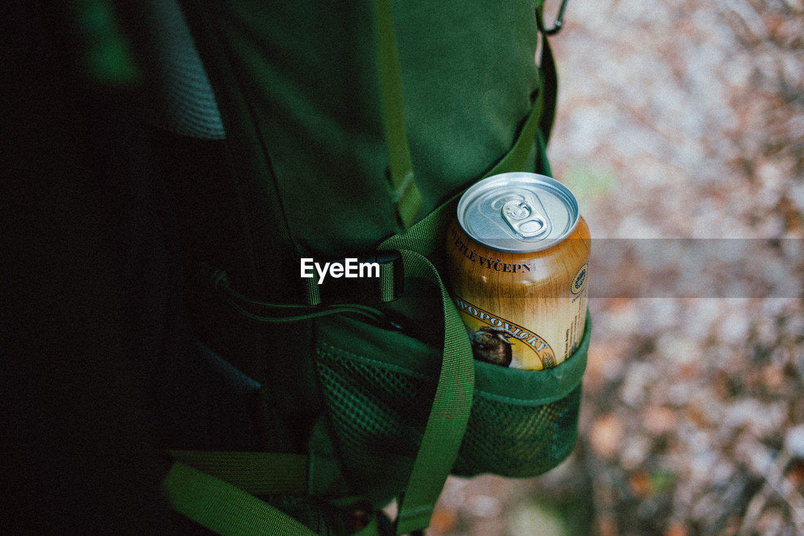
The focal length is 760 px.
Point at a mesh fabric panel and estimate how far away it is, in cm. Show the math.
Position in the image: (402, 418)
Opposite edges: (327, 404), (573, 445)
Apparent size = √((573 − 327)² + (445 − 404)²) = 249 px
Actual size ≈ 12.6 cm
Distance = focal length × actual size / apparent size = 760 × 12.6 / 249 = 38.5 cm
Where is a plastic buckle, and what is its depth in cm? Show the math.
Position in the image: (364, 279)
Opposite edges: (318, 292), (404, 269)
Apparent size = √((404 − 318)² + (292 − 269)²) = 89 px
Actual size ≈ 3.8 cm
Distance = focal length × actual size / apparent size = 760 × 3.8 / 89 = 32.4 cm
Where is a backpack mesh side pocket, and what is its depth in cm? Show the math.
Position in the image: (523, 417)
Opposite edges: (462, 475), (589, 337)
Apparent size = √((589 − 462)² + (475 − 337)²) = 188 px
Actual size ≈ 9.4 cm
Distance = focal length × actual size / apparent size = 760 × 9.4 / 188 = 38.0 cm
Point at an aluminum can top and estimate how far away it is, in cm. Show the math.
Position in the image: (519, 212)
Opposite edges: (457, 211), (578, 212)
Apparent size = √((578 − 457)² + (212 − 211)²) = 121 px
Actual size ≈ 5.5 cm
Distance = focal length × actual size / apparent size = 760 × 5.5 / 121 = 34.5 cm
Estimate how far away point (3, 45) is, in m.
0.22
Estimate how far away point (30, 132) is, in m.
0.22
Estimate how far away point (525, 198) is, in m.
0.35
